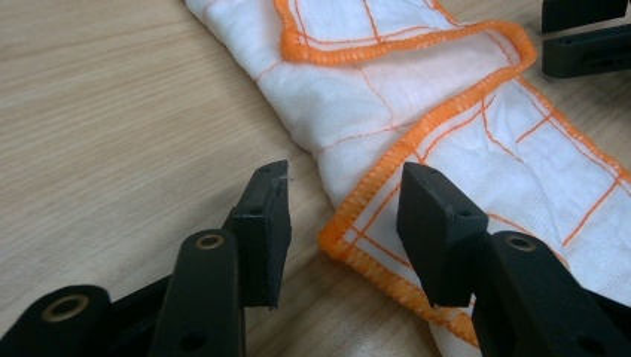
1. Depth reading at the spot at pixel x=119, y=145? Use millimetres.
119 millimetres
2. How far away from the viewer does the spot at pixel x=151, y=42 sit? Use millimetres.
142 millimetres
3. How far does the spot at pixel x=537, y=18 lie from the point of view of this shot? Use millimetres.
218 millimetres
